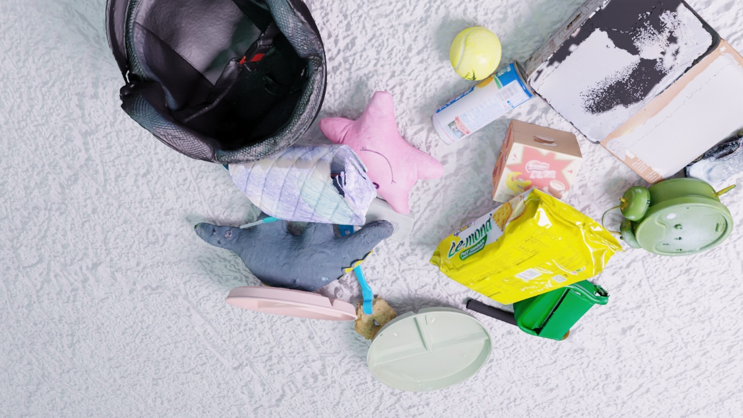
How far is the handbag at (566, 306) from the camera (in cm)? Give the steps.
Edge pixels: (517, 325), (608, 295)
Actual size: about 15.7 cm
Apparent size = sqrt((608 - 517)^2 + (325 - 295)^2) = 96 px
Focal length: about 530 px
Depth = focal length * actual size / apparent size = 530 * 15.7 / 96 = 86.7 cm
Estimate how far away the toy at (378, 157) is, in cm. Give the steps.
Edge pixels: (323, 118), (408, 212)
Actual size: about 18.9 cm
Apparent size = sqrt((408 - 323)^2 + (212 - 118)^2) = 127 px
Depth = focal length * actual size / apparent size = 530 * 18.9 / 127 = 78.9 cm
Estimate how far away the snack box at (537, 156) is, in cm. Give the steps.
Edge pixels: (496, 161), (582, 161)
Actual size: about 11.9 cm
Apparent size = 582 - 496 = 86 px
Depth = focal length * actual size / apparent size = 530 * 11.9 / 86 = 73.3 cm
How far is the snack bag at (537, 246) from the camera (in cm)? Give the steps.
Edge pixels: (430, 261), (621, 246)
Actual size: about 27.7 cm
Apparent size = sqrt((621 - 430)^2 + (261 - 246)^2) = 192 px
Depth = focal length * actual size / apparent size = 530 * 27.7 / 192 = 76.5 cm
